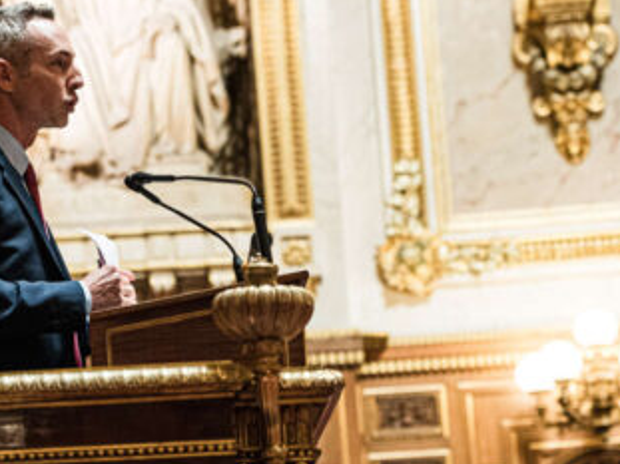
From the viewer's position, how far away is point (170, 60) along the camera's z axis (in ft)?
77.0

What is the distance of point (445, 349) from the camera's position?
22.4 m

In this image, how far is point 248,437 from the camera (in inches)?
229

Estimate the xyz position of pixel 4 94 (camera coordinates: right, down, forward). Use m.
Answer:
(-0.53, -0.24, 6.43)

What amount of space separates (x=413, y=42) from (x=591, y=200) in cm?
149

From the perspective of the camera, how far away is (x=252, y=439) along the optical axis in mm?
5837

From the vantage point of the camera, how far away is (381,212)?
2299cm

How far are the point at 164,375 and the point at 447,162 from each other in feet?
57.6

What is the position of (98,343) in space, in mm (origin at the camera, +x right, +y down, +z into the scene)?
(-353, 186, 6143)

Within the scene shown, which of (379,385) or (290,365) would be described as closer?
(290,365)

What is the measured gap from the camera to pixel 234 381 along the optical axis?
5763 millimetres

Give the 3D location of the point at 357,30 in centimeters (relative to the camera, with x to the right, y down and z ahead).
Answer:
(30, -127, 2331)

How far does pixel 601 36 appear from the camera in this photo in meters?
23.4

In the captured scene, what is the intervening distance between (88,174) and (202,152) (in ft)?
2.45

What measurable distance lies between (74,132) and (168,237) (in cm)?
128

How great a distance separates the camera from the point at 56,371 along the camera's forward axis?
5663 millimetres

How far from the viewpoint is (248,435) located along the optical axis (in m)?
5.83

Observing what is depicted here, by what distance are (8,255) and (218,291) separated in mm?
469

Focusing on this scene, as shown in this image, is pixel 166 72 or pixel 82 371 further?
pixel 166 72

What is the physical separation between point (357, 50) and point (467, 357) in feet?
7.23
